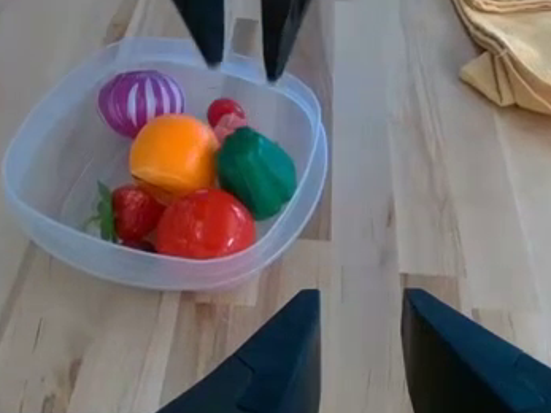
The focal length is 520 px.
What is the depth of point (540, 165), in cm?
39.6
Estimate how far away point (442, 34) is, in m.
0.480
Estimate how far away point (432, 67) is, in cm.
44.9
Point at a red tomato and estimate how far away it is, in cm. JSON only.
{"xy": [205, 227], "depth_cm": 27.7}
